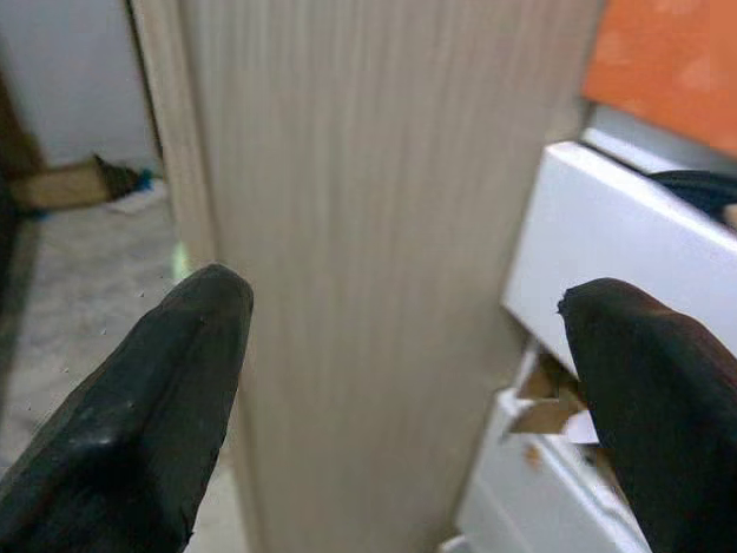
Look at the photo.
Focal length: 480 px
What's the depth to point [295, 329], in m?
Estimated at 0.315m.
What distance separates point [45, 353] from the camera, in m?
It's about 1.138m away.
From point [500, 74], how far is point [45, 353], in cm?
About 124.8cm apart.
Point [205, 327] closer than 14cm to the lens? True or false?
True
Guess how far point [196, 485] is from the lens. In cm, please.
7.2cm.
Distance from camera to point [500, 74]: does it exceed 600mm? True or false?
False
